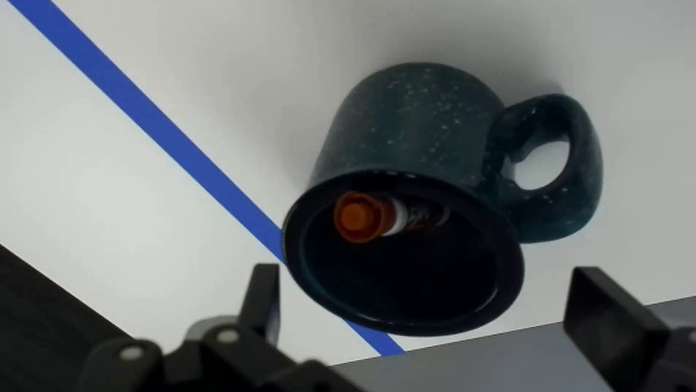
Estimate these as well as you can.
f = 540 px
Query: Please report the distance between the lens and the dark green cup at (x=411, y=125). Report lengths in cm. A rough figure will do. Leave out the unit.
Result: 22
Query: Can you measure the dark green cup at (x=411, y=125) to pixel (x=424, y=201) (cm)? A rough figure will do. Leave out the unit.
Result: 3
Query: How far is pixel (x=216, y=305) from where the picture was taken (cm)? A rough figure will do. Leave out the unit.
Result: 46
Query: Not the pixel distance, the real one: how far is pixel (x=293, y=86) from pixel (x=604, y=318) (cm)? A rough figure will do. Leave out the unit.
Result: 20
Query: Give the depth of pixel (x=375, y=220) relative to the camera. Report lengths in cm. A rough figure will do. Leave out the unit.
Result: 19
